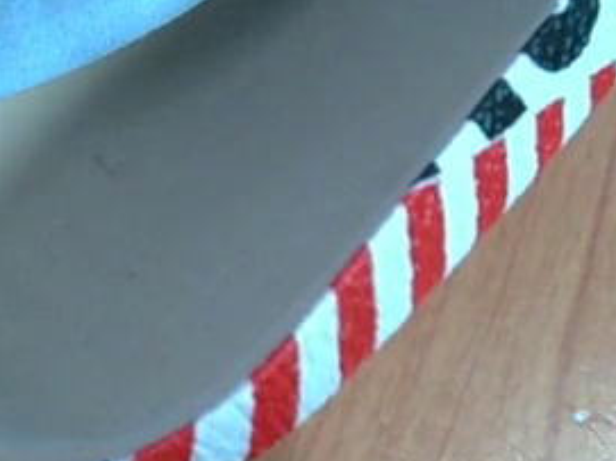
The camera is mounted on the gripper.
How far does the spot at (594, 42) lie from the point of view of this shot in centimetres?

7

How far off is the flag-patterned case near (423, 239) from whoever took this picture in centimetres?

6

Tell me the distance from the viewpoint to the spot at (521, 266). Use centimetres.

12

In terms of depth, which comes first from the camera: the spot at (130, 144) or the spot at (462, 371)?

spot at (130, 144)

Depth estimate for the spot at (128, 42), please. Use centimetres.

10

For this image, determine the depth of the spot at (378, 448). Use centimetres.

11

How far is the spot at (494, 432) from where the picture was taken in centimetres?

11

